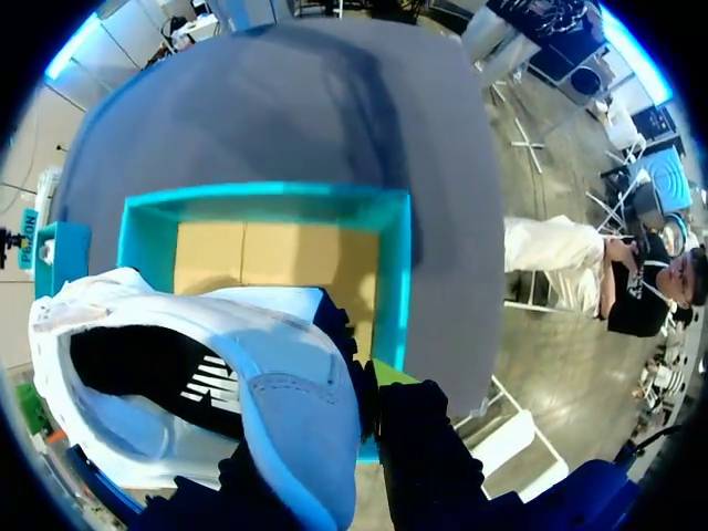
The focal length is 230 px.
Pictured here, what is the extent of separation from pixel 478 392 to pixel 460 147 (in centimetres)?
47.1

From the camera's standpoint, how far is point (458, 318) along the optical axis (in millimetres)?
360

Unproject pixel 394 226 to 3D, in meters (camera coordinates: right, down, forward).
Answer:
(0.046, -0.049, 0.252)

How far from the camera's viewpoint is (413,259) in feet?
1.170

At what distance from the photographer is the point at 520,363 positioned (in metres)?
1.175

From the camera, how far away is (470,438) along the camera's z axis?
34.29 inches

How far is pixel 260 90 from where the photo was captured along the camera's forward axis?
0.350 m

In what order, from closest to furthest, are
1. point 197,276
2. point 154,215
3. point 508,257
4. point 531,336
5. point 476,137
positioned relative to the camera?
point 154,215 → point 197,276 → point 476,137 → point 508,257 → point 531,336

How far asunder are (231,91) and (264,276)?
42.1cm

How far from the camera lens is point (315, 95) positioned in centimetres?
35.5

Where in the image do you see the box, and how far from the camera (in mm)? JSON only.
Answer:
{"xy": [264, 205], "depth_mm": 251}

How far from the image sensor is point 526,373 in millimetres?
1177

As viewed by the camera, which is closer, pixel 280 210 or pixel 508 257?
pixel 280 210

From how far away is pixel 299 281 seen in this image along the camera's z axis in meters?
0.345

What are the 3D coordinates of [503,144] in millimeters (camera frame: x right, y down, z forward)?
(1072, -894, 1217)

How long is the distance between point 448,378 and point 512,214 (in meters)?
1.319

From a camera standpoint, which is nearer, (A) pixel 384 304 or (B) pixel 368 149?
(A) pixel 384 304

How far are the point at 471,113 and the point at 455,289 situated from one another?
1.249 ft
